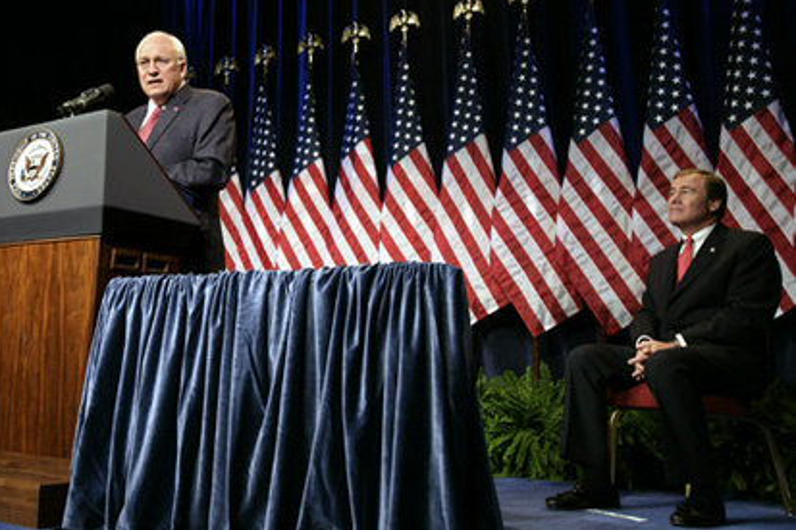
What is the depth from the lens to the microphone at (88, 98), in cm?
253.7
